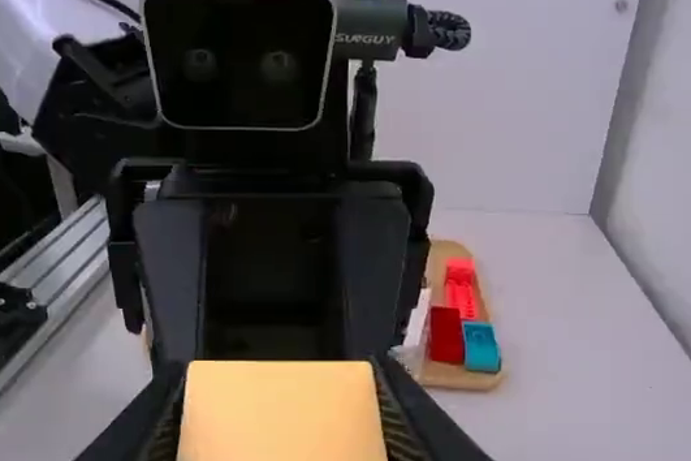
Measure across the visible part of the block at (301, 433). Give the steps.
Real size ≈ 3.1 cm
Endpoints: (180, 433), (381, 433)
Size in pixels = 381 - 180 = 201 px
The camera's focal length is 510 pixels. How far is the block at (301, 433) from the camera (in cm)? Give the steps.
Distance = focal length * real size / size in pixels = 510 * 3.1 / 201 = 7.9 cm
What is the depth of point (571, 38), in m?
0.69
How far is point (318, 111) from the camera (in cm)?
13.0
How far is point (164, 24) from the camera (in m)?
0.11
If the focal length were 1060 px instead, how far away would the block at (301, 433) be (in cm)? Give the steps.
Distance = focal length * real size / size in pixels = 1060 * 3.1 / 201 = 16.3 cm
